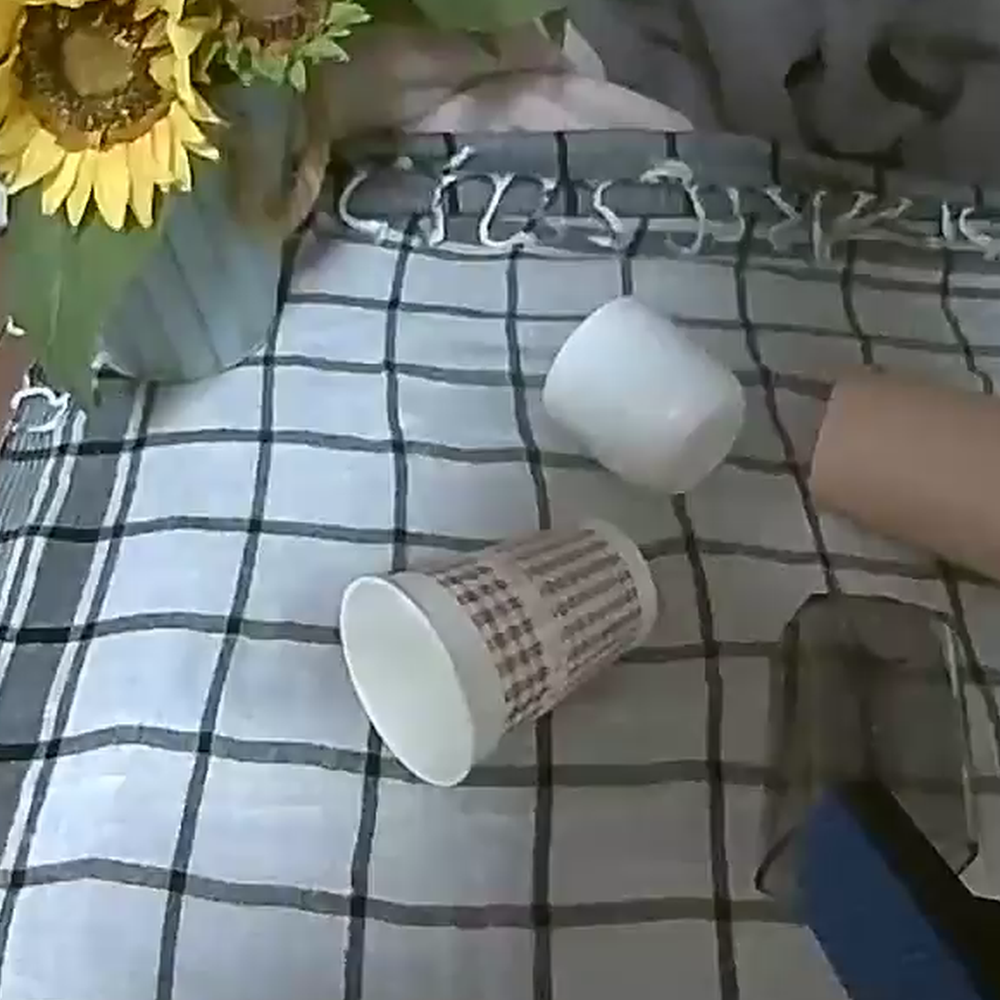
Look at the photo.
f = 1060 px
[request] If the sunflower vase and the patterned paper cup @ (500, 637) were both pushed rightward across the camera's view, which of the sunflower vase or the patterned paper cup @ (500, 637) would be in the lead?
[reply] the patterned paper cup
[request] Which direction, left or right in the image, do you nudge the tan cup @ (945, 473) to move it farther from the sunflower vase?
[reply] right
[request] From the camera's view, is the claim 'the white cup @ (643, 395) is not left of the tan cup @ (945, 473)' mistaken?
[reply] yes
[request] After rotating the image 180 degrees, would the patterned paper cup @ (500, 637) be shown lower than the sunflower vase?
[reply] no
